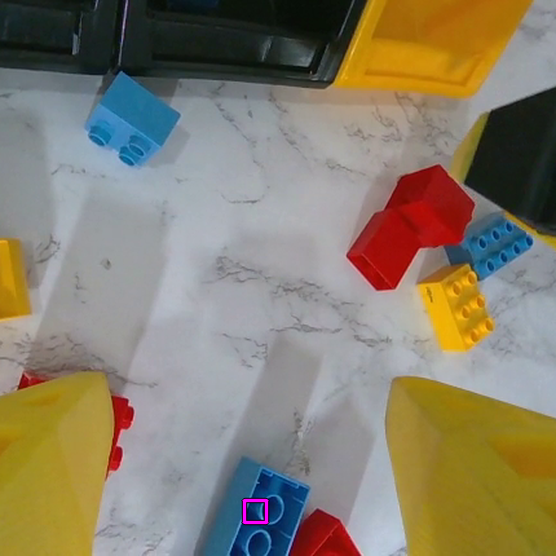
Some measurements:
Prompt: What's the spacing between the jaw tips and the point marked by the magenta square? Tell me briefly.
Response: The fingertips are 6.4 inches from the point marked by the magenta square.

